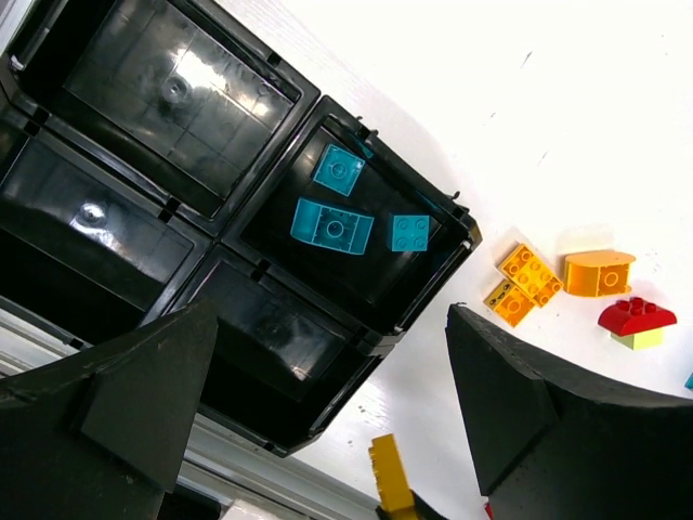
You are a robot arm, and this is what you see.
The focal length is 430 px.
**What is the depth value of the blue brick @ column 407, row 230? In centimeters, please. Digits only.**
36.3

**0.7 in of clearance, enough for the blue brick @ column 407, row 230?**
No

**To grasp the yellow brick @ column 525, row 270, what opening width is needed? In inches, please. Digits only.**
1.2

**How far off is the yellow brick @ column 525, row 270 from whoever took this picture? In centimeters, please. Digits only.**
39.6

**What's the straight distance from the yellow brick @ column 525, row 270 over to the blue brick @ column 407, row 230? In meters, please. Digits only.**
0.125

